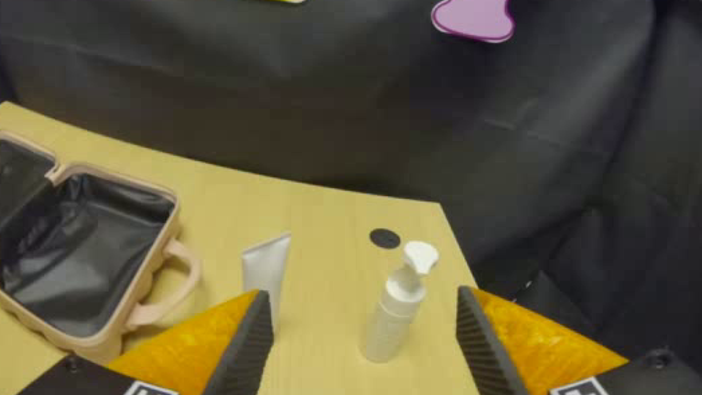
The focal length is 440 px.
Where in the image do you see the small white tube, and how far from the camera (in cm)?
(265,270), 41.8 cm

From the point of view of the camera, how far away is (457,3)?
2.181ft

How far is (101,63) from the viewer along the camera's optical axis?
713 millimetres

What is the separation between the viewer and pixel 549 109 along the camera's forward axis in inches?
31.54

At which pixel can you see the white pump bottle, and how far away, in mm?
(396, 302), 435 mm

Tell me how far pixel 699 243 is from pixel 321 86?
2.697 ft

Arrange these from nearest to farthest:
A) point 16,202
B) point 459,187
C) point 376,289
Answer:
point 16,202
point 376,289
point 459,187

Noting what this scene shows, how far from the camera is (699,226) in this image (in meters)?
0.673

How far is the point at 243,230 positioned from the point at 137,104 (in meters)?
0.356

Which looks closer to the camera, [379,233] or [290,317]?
[290,317]

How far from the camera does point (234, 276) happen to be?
61.0 centimetres

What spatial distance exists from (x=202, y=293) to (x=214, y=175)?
0.325 metres

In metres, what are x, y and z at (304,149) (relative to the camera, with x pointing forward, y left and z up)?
(0.829, 0.088, 0.102)

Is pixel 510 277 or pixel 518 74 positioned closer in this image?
pixel 518 74

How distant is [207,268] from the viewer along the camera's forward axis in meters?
0.610

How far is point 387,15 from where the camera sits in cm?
67.1

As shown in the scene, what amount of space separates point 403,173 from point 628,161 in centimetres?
51.3

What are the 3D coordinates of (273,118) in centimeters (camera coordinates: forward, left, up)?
(79.0, 14.3, 16.2)

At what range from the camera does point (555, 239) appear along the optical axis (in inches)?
39.13
